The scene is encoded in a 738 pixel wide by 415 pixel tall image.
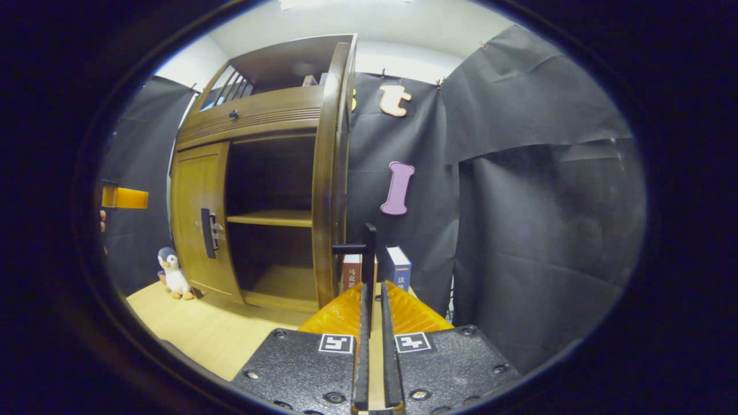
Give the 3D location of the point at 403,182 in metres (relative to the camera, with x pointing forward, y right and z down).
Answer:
(0.960, 0.173, -0.174)

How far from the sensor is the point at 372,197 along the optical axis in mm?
957

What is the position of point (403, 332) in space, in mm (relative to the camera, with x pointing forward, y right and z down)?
(72, 16, 67)

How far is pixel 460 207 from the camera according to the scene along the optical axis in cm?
94.4

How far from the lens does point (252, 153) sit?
17.64 inches

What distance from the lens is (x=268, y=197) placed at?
679mm

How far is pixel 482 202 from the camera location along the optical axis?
2.256 feet

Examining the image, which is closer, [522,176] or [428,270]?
[522,176]

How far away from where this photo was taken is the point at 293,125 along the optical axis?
1.111 ft

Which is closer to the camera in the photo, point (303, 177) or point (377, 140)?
point (303, 177)

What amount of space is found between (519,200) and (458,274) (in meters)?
0.624

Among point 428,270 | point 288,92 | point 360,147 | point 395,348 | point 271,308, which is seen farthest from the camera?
point 428,270

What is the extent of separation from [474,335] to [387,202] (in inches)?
36.34

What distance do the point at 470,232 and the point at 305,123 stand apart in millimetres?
861

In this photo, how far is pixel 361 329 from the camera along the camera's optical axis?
75mm

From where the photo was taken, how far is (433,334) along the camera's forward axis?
0.202 feet

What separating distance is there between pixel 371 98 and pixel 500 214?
3.215 feet

